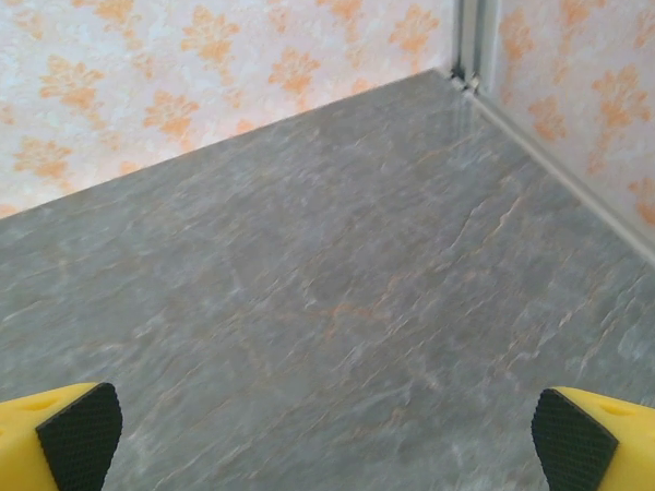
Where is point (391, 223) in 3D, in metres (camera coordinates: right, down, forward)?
(0.052, -0.018, 0.350)

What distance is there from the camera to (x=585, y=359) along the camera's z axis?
25.2 centimetres

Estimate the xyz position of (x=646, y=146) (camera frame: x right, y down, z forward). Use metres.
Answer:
(0.254, -0.079, 0.338)

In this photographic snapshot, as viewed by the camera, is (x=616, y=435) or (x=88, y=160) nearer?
(x=616, y=435)

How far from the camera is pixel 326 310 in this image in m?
0.307

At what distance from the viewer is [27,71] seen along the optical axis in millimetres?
390

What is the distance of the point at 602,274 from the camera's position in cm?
28.6

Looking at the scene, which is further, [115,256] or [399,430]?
[115,256]

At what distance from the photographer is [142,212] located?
0.419 m

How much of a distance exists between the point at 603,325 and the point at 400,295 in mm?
127

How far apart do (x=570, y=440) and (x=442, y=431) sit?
0.577ft

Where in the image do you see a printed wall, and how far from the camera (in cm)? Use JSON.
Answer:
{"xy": [190, 51], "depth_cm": 42.1}

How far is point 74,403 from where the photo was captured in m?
0.079

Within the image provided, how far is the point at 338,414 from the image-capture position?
0.847 feet

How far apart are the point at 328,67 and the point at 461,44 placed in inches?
6.32

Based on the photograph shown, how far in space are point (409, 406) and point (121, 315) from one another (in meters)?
0.233

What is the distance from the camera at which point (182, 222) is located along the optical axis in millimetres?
399
